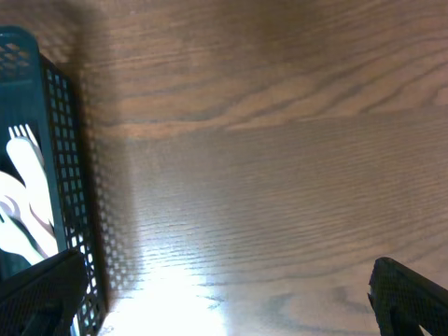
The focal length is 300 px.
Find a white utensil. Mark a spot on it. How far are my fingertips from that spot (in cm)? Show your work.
Where the fingertips would meet: pixel (225, 277), depth ≈ 9.5 cm
White utensil: pixel (9, 238), depth ≈ 28.6 cm
Ahead = object depth − fingertip depth = 28.6 − 9.5 = 19.1 cm
Right of the fingertips ≈ -20.6 cm
Down from the fingertips ≈ 3.4 cm
Distance = √(ahead² + right² + down²) = √(19.1² + (-20.6)² + 3.4²) = 28.3 cm
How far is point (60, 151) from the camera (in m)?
0.255
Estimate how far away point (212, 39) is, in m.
0.314
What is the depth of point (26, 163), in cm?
29.6
